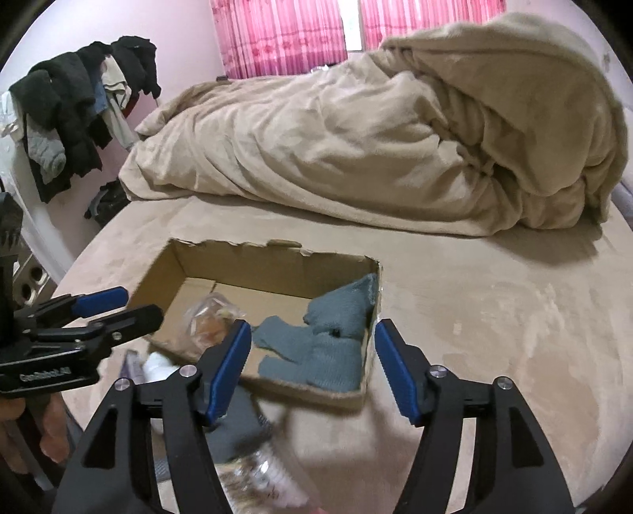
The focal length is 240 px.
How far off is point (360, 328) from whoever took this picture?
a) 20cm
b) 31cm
a
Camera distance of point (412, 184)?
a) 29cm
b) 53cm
a
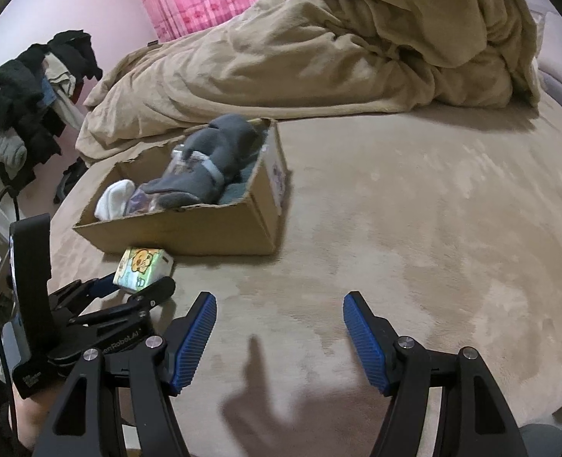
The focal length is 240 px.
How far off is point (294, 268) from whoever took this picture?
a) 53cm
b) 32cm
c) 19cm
c
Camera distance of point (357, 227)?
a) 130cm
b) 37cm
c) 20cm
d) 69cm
c
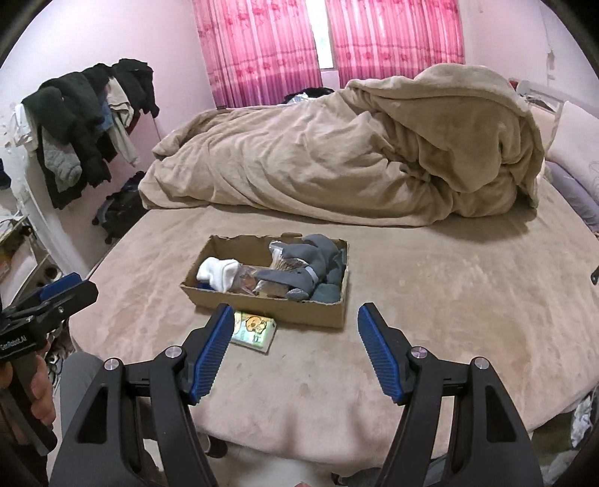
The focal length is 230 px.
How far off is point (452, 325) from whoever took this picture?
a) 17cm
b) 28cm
b
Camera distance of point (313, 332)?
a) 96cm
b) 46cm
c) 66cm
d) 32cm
d
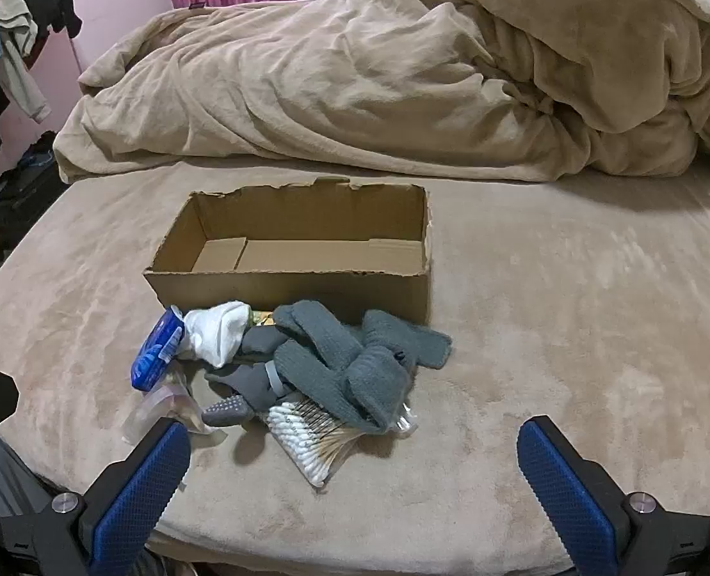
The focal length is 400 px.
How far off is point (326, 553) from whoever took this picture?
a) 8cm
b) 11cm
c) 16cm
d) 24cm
d
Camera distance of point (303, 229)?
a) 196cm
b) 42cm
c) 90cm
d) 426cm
b
